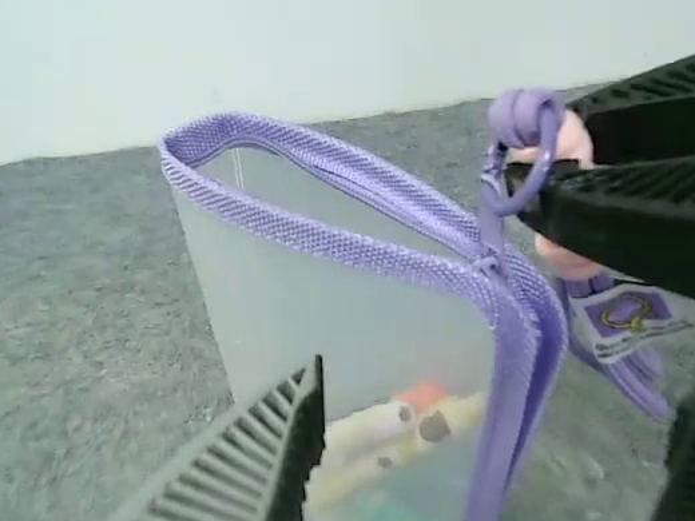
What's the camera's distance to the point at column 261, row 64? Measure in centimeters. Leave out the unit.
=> 54.3
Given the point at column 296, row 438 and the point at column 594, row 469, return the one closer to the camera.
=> point at column 296, row 438
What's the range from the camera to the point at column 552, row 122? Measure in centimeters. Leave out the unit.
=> 12.2
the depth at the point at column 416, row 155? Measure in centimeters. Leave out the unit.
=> 55.5
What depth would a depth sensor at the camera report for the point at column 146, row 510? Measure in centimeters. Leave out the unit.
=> 8.5
